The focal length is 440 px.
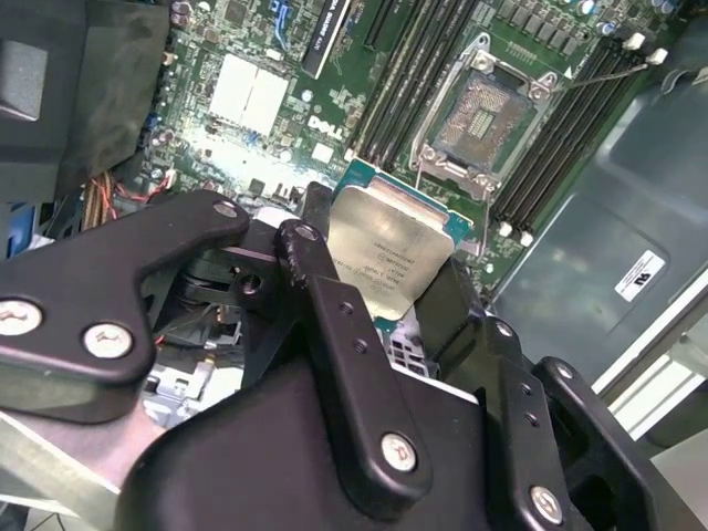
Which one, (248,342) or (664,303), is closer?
(248,342)

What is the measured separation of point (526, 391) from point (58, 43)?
21.4cm

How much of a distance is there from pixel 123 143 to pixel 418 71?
19.8 centimetres

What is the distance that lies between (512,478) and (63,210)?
29.8 cm

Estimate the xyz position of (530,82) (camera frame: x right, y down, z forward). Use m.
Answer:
(0.124, -0.126, 0.303)

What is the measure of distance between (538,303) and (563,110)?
142mm

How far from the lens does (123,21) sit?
0.209 meters

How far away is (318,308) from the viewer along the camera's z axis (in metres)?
0.082

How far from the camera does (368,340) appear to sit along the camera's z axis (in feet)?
0.265

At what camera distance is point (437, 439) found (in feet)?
0.253

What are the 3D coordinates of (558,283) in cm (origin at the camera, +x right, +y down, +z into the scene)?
(15.0, 1.5, 31.7)

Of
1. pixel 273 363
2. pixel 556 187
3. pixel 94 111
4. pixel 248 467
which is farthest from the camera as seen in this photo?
pixel 556 187

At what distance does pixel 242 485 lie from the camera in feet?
0.179

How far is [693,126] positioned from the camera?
261 millimetres

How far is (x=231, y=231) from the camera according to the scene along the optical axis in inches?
3.86

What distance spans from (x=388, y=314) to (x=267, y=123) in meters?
0.207

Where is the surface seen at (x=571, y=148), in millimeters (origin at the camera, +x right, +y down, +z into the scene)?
(165, -86, 327)

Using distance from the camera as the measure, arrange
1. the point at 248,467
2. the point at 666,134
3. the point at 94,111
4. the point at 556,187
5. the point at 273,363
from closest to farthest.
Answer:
the point at 248,467 < the point at 273,363 < the point at 94,111 < the point at 666,134 < the point at 556,187

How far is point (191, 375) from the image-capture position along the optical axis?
1.044 feet

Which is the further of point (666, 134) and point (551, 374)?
point (666, 134)

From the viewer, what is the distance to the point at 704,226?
0.227 meters

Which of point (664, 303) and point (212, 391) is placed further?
point (212, 391)

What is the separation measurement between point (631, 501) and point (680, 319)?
0.176 meters
